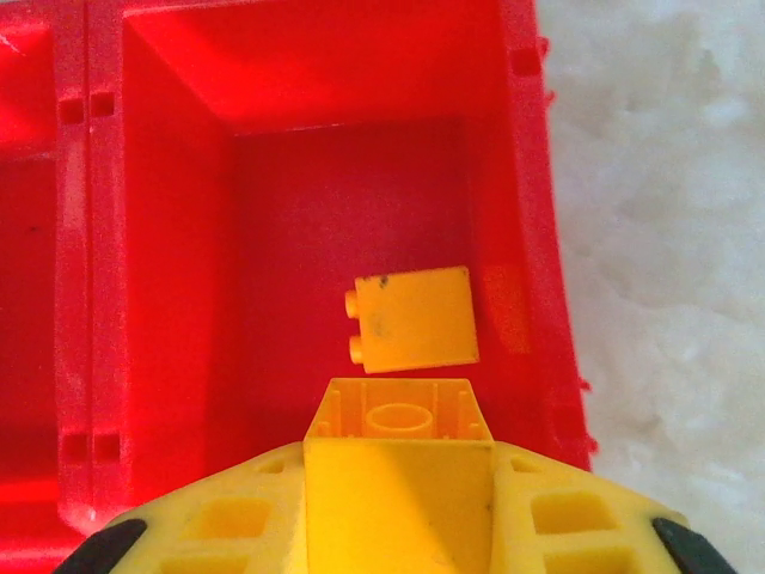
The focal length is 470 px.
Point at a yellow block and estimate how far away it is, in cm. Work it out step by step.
Pixel: (399, 449)
Endpoints: (306, 476), (491, 476)
Size in pixels = 491 − 306 = 185 px
Actual size ≈ 2.9 cm
Depth = focal length × actual size ÷ size in pixels = 470 × 2.9 ÷ 185 = 7.4 cm
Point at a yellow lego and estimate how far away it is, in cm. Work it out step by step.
Pixel: (415, 317)
Endpoints: (360, 326), (472, 314)
Size in pixels = √((472 − 360)² + (326 − 314)²) = 113 px
Actual size ≈ 3.7 cm
Depth = focal length × actual size ÷ size in pixels = 470 × 3.7 ÷ 113 = 15.4 cm
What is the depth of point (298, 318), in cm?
19.3
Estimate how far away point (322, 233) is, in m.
0.195
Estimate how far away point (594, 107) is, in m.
0.194
